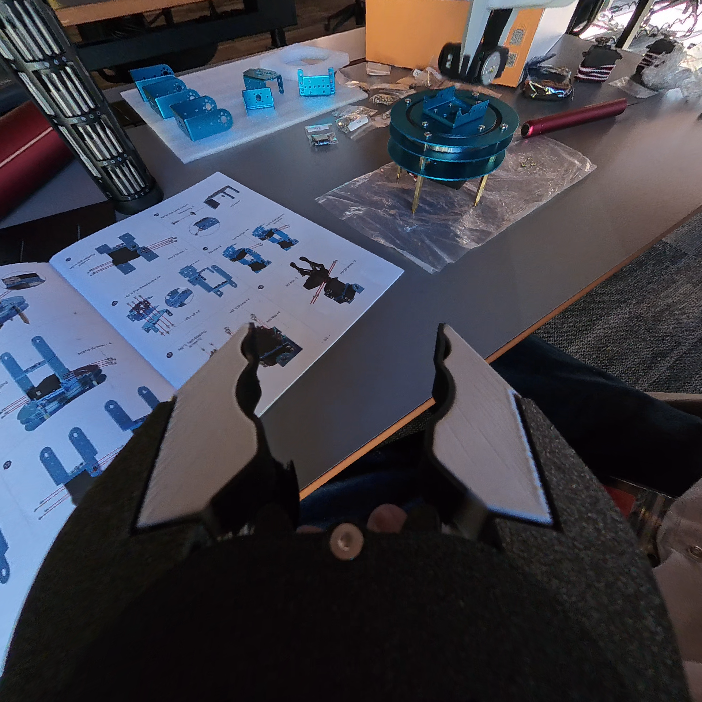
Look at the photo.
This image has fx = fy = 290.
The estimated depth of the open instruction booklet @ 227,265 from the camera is 29.0 cm.
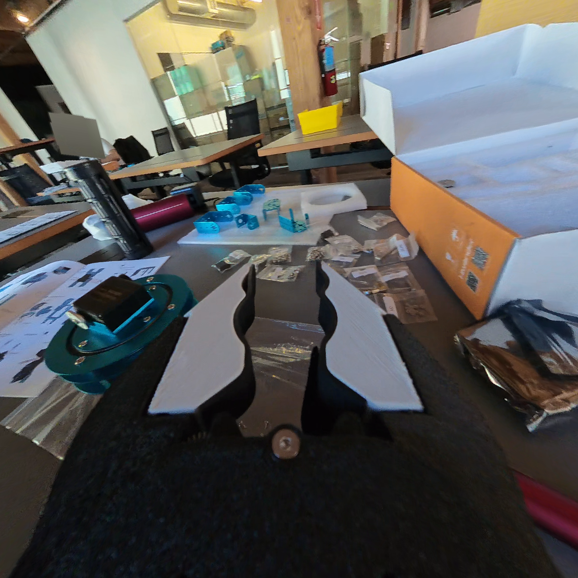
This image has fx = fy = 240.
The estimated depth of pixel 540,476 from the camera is 13.5 cm.
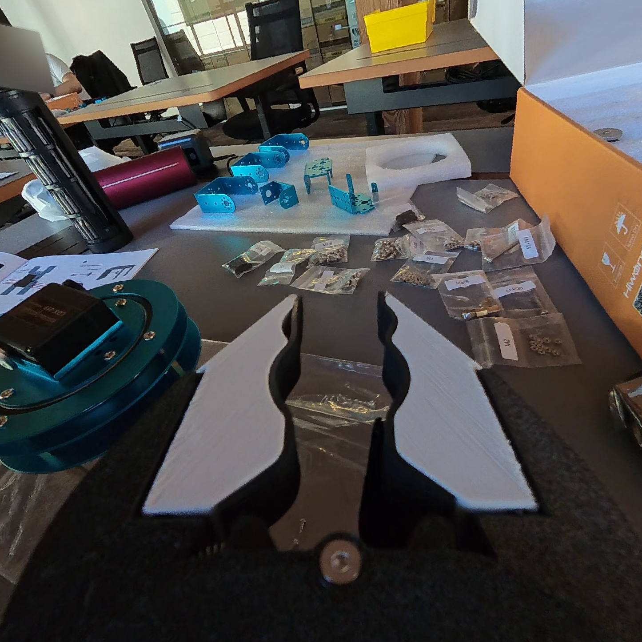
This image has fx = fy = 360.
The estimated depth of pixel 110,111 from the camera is 180.0 cm.
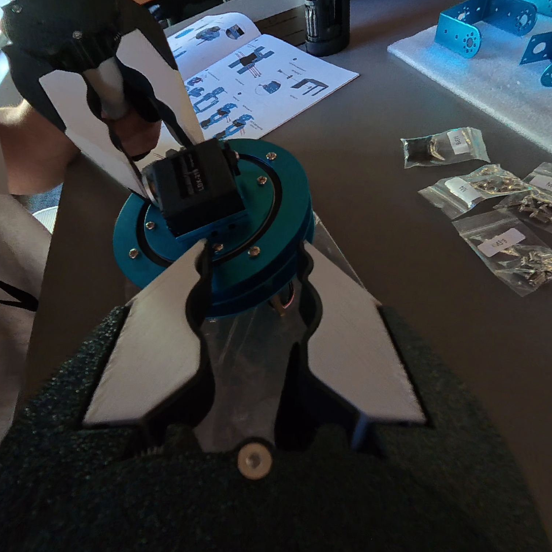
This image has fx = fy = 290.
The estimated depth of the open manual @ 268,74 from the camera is 38.2 cm.
